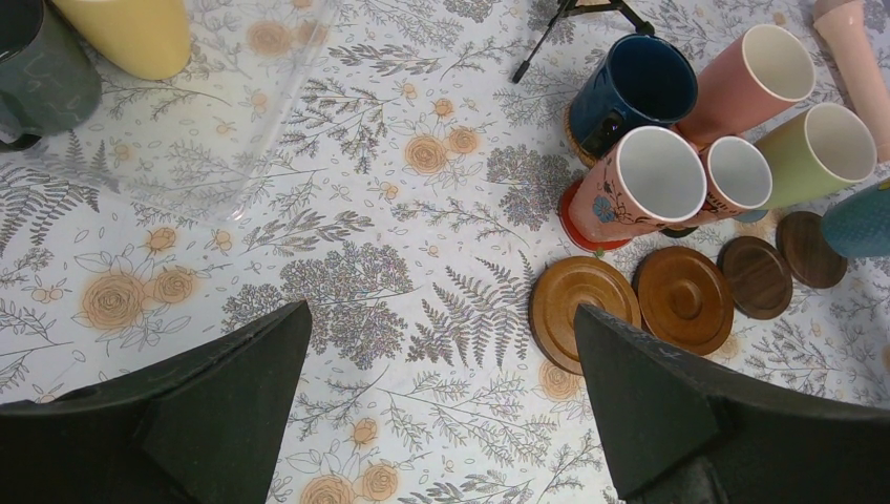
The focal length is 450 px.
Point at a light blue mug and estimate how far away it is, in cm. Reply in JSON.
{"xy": [857, 219], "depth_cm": 42.8}
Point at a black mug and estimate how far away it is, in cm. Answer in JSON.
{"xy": [50, 83], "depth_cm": 31.2}
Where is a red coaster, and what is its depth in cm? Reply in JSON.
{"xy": [591, 246], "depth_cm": 43.8}
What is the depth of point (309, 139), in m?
0.405
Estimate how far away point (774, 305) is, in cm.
46.7
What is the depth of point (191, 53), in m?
0.398
